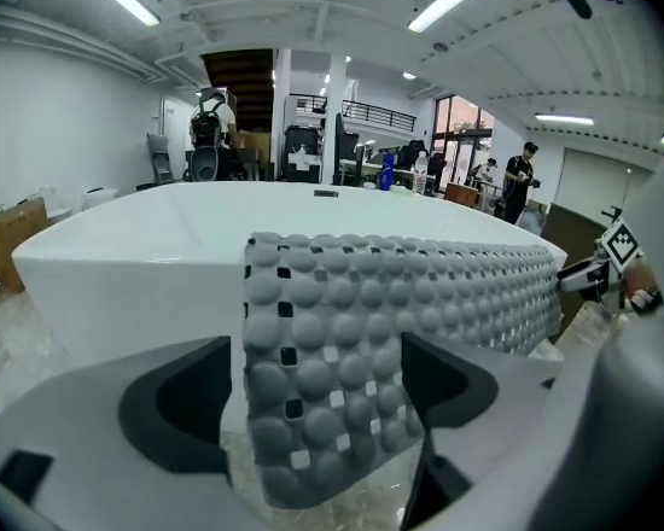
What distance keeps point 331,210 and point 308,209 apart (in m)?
0.100

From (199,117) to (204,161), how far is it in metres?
0.475

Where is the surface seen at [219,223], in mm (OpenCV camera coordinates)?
(-474, -171, 674)

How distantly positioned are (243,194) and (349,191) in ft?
1.484

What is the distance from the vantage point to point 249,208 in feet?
2.249

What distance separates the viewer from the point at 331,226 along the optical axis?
795 millimetres

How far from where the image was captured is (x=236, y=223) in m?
0.693

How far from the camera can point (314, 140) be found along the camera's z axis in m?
2.531

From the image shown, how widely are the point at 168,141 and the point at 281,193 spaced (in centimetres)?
449.1

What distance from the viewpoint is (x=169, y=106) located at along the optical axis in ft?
7.351

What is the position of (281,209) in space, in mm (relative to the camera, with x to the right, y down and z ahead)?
(-208, -234, 720)

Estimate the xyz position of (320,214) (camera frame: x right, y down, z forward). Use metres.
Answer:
(-0.048, -0.221, 0.763)

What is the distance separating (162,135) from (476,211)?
500.7 cm

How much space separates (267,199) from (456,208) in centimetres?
93.1

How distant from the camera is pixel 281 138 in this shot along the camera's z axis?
264.9 centimetres

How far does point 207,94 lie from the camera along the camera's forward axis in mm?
1730

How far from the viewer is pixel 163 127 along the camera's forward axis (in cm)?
228.9

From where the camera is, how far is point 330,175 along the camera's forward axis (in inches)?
104.71
